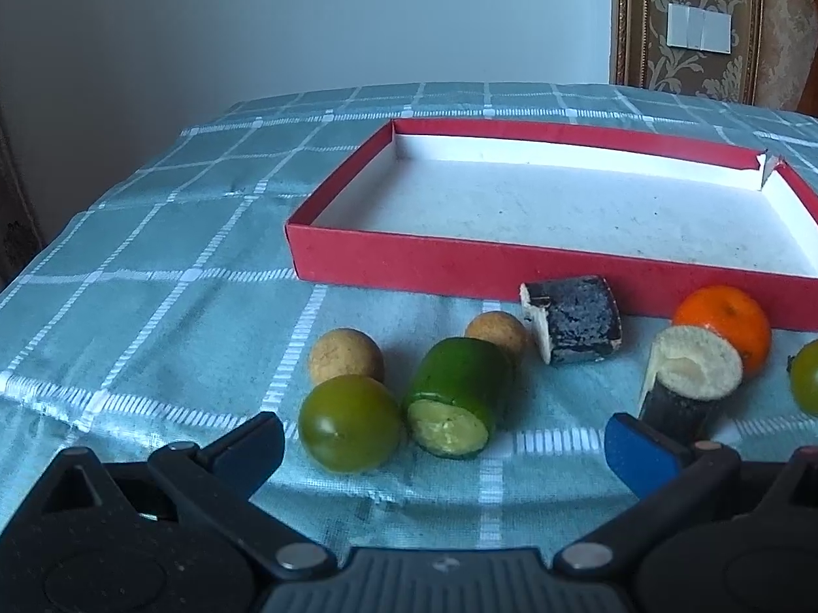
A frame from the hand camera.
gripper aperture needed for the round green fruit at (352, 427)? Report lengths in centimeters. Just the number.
3.3
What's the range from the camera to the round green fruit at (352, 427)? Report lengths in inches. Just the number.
5.6
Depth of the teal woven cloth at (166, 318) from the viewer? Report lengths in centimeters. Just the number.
23.2
